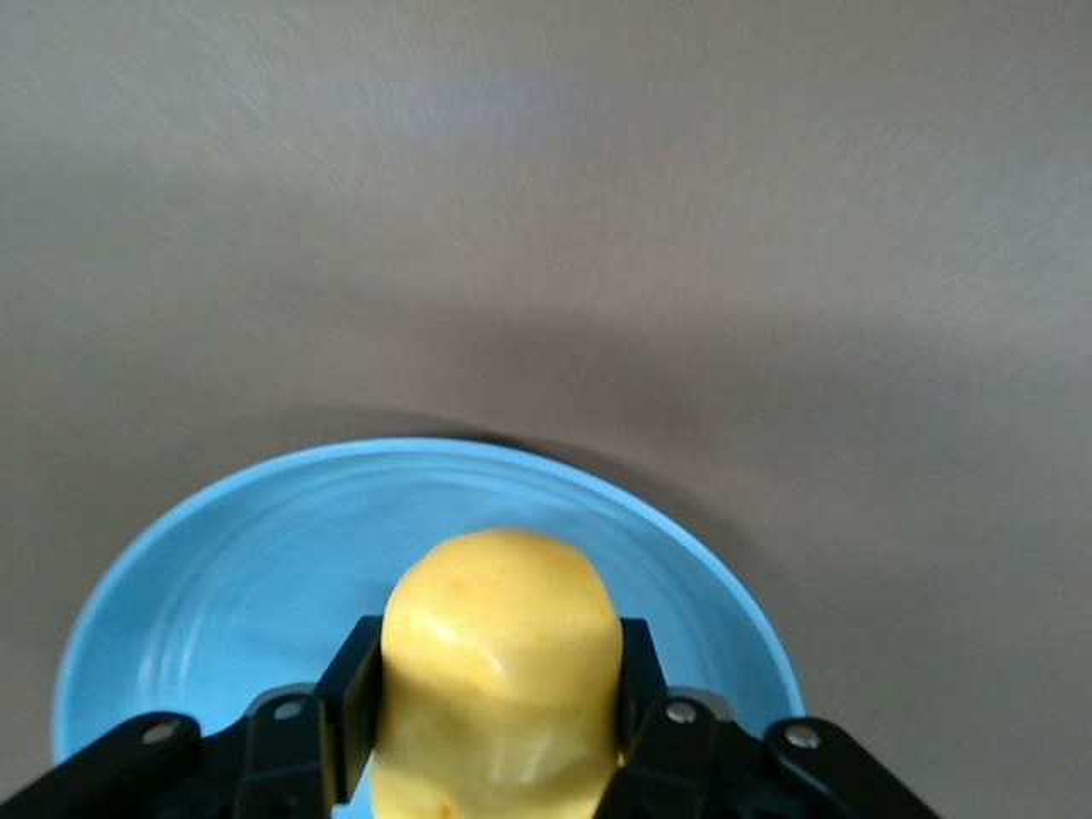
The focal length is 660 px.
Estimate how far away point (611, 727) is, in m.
0.133
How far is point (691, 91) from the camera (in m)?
0.152
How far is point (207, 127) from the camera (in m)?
0.155
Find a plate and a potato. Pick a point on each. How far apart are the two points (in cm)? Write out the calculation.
Plate: at (224, 582), depth ≈ 17.4 cm
Potato: at (499, 685), depth ≈ 12.7 cm
Gap across the image ≈ 7.7 cm
Depth gap = 17.4 − 12.7 = 4.7 cm
Straight-line distance = √(gap across the image² + depth gap²) = √(7.7² + 4.7²) = 9.0 cm
